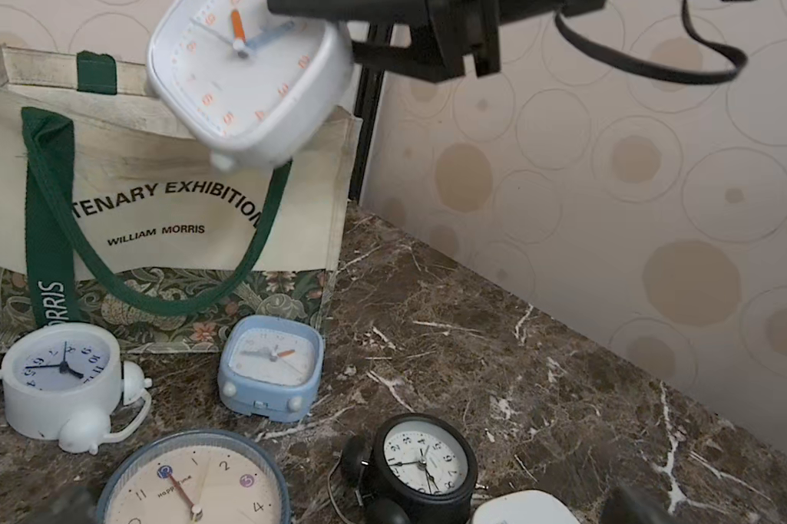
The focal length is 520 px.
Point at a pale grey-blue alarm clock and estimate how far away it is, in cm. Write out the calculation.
Location: (271, 364)
Opposite edges: (221, 356), (320, 378)
Size in the image = sqrt((320 - 221)^2 + (378 - 356)^2) = 101 px
True size: about 9.1 cm
Distance = focal length * true size / size in the image = 520 * 9.1 / 101 = 46.9 cm
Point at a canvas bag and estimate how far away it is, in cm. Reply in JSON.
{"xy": [102, 230], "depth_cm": 41.2}
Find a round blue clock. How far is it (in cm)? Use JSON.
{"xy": [194, 502], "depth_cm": 34.8}
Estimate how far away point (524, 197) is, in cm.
76.6
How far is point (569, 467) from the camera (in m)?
0.473
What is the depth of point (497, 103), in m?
0.767
